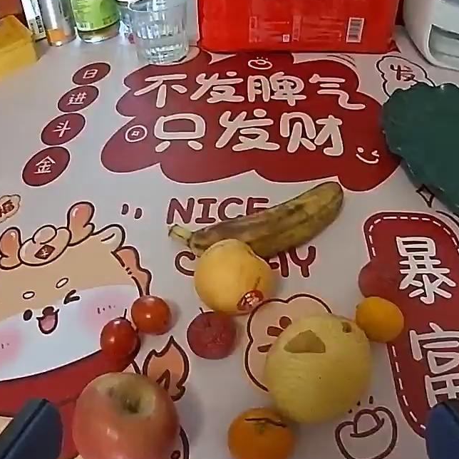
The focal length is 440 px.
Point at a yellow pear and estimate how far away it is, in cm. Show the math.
Pixel: (318, 367)
Opposite edges: (265, 368), (370, 368)
Size in the image = 370 - 265 = 105 px
Real size ≈ 6.5 cm
Distance from the camera = focal length · real size / size in the image = 440 · 6.5 / 105 = 27.2 cm
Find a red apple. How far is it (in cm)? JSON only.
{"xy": [125, 425], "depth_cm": 23.3}
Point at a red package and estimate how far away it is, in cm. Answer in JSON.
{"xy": [255, 3], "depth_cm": 49.3}
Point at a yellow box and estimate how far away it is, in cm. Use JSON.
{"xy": [1, 48], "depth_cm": 53.9}
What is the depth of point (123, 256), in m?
0.365
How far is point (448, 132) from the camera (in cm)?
45.2
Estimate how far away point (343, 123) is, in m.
0.468
